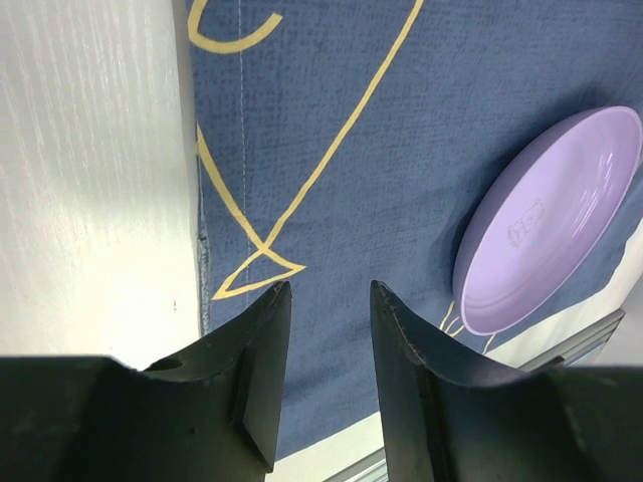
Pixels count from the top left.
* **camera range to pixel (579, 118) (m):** 0.246
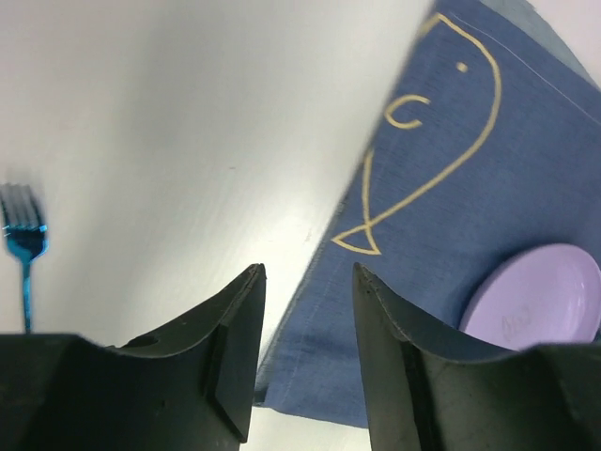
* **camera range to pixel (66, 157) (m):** 0.241
